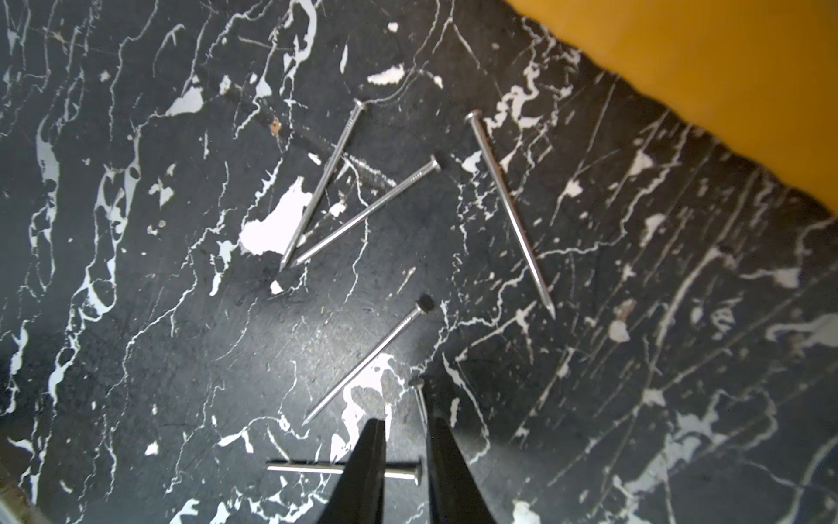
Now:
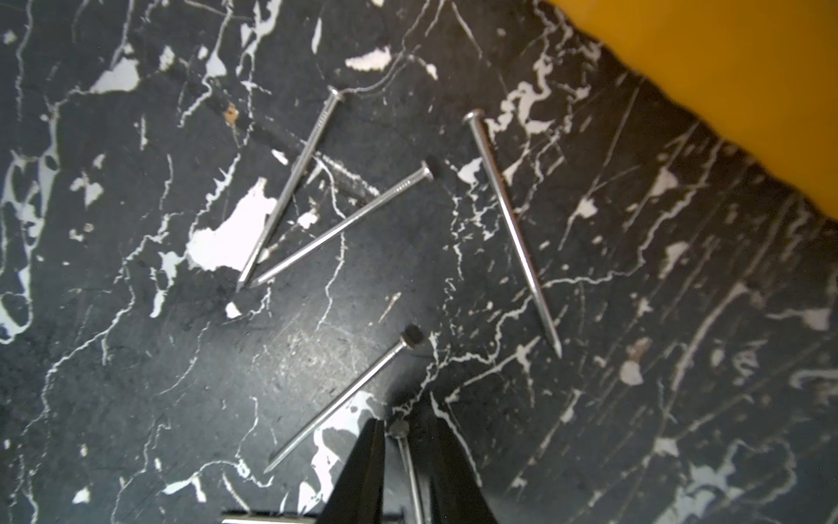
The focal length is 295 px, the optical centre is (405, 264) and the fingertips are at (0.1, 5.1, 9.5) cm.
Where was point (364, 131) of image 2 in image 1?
[383, 133]
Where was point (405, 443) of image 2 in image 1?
[421, 398]
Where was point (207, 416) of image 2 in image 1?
[254, 378]
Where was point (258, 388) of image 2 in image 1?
[297, 353]
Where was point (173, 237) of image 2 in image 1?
[229, 228]
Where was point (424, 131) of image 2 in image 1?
[433, 131]
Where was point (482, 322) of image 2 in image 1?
[486, 290]
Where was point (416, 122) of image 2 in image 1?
[426, 124]
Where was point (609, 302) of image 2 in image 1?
[597, 269]
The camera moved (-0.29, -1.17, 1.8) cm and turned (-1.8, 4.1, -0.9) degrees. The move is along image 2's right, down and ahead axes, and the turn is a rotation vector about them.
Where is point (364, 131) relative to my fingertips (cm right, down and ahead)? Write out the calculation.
Same point in image 1: (383, 133)
Lens distortion: small, but non-square pixels can throw off triangulation
Estimated depth ≈ 10.0 cm
Right of the camera ≈ -1.4 cm
Down from the camera ≈ -4.2 cm
From the fingertips = (right, down, depth) - fingertips = (-1.4, -4.2, 10.0) - (0.1, 5.1, 9.5) = (-1.5, -9.3, 0.5) cm
Would the fingertips close on that exact spot? no
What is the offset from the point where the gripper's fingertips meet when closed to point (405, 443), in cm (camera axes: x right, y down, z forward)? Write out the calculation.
Same point in image 1: (421, 398)
Lens distortion: small
Without the rotation = (421, 398) rotated by (1.8, -4.1, 0.9) degrees = (398, 387)
Disparity in y = 387 - 443 = -56 px
Pixels from centre = 387 - 264 = 123 px
Depth = (focal length · move down - pixels from centre · move ahead) / disparity = (295 · (-1.17) - 123 · 1.8) / (-56) = (-345.15 - 221.4) / (-56) = -566.55 / (-56) = 10.1 cm
Right of the camera ≈ 0.0 cm
Down from the camera ≈ 5.7 cm
From the fingertips = (right, down, depth) - fingertips = (0.0, 5.7, 10.1) - (0.1, 5.1, 9.5) = (-0.1, 0.6, 0.6) cm
Would the fingertips close on that exact spot? yes
